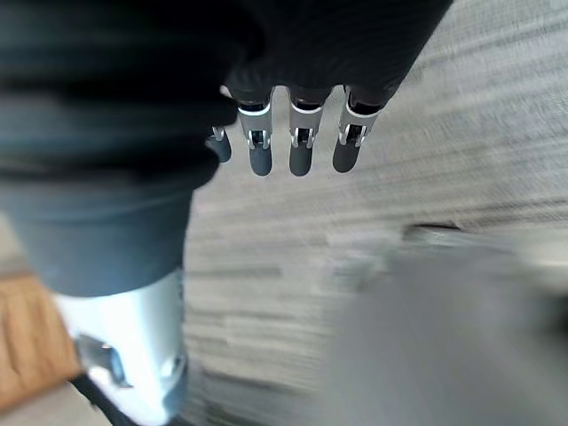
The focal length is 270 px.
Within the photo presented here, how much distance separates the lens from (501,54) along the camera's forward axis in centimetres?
40.7

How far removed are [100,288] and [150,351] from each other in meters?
0.030

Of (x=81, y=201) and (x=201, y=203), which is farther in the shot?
(x=201, y=203)

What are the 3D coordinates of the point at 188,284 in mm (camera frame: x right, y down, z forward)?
(-263, 182, 799)

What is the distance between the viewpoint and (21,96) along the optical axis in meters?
0.041

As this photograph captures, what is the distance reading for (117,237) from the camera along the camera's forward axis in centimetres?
6.4

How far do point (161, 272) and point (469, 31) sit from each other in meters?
0.580

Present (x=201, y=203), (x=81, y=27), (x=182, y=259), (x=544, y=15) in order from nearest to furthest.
(x=81, y=27), (x=182, y=259), (x=544, y=15), (x=201, y=203)

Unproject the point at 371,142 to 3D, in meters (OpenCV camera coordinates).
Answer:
(0.180, -0.155, 0.511)

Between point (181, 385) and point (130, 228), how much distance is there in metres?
0.074

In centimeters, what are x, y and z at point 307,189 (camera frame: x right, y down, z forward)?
(6.8, -7.5, 59.0)

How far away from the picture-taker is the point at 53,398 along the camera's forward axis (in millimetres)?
946

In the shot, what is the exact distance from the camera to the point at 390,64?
70 mm

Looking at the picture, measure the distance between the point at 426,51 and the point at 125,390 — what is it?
589mm

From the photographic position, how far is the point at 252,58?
0.061 metres

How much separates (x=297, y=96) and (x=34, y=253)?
107 millimetres

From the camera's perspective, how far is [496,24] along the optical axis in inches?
15.87

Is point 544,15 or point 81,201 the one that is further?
point 544,15

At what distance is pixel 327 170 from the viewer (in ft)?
1.844

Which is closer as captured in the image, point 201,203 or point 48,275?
point 48,275

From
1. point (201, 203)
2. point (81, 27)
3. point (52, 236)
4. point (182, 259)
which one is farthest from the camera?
point (201, 203)

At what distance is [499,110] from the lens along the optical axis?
16.48 inches
